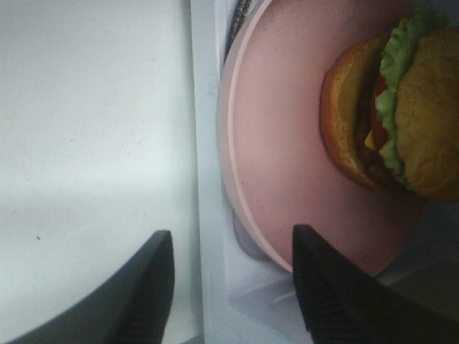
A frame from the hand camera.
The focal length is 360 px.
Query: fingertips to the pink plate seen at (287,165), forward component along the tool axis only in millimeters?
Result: Around 108 mm.
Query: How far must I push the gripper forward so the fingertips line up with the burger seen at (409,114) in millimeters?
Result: Around 80 mm.
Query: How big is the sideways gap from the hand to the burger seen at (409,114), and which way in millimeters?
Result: 94 mm right.
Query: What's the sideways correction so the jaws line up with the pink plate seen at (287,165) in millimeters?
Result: 39 mm right.
